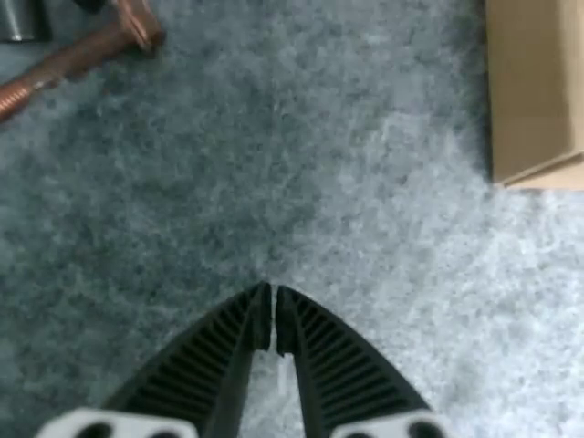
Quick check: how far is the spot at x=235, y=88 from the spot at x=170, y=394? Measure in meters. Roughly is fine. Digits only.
0.10
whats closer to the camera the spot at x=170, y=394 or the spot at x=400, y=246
spot at x=170, y=394
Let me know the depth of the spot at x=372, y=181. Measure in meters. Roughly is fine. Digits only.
0.14
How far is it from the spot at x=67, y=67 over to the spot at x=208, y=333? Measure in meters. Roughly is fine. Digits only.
0.10
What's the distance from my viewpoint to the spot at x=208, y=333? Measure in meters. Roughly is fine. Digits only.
0.10
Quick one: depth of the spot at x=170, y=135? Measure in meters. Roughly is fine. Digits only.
0.14
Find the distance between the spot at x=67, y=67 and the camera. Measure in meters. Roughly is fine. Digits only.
0.13
